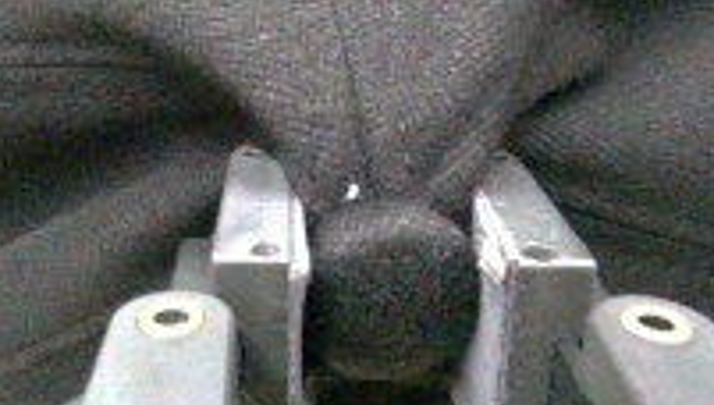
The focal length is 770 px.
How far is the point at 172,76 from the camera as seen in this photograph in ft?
0.301

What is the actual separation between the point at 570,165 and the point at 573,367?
0.030 metres

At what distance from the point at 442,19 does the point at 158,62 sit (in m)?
0.034

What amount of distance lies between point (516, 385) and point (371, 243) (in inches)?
0.78

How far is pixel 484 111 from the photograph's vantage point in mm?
89

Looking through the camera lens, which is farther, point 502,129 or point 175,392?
point 502,129

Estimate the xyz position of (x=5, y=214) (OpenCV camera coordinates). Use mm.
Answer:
(-49, 2, 105)

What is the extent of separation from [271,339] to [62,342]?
0.106 feet

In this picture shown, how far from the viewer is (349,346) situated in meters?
0.083

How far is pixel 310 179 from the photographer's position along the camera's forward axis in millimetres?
86

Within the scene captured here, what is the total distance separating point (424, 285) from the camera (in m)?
0.082

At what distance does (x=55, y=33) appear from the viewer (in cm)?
9.1

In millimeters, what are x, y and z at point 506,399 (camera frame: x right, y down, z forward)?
(15, 19, 80)

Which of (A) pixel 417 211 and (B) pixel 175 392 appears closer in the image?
(B) pixel 175 392

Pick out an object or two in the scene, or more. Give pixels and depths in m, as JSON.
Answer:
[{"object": "button", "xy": [388, 282], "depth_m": 0.081}]

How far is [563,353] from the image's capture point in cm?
7.6

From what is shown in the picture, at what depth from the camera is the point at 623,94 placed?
0.097 meters
